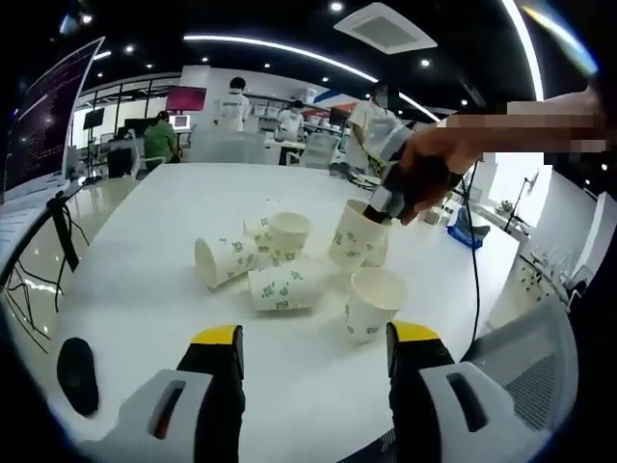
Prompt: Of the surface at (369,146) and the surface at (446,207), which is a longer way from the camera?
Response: surface at (446,207)

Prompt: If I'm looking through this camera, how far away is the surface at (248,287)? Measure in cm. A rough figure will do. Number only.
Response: 29

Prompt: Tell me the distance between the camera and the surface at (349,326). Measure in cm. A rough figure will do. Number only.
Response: 25

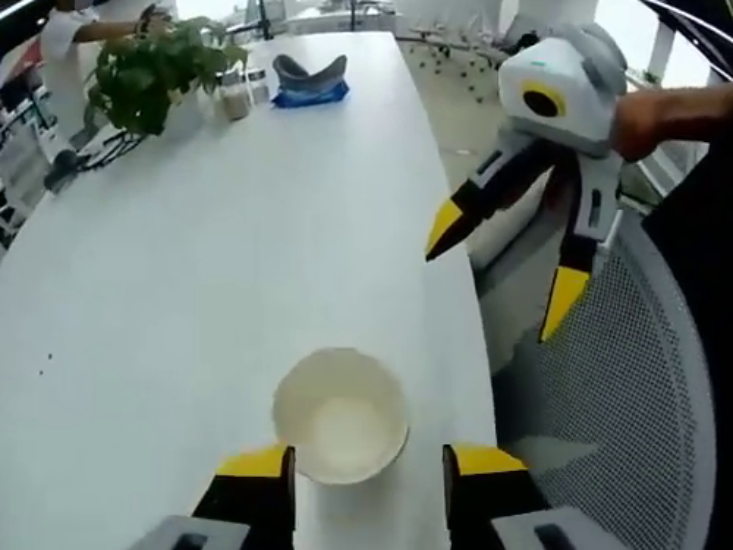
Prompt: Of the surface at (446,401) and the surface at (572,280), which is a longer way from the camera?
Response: surface at (446,401)

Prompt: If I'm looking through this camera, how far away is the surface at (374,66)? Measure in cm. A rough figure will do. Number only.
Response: 84

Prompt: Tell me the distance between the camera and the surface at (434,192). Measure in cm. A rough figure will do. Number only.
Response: 43

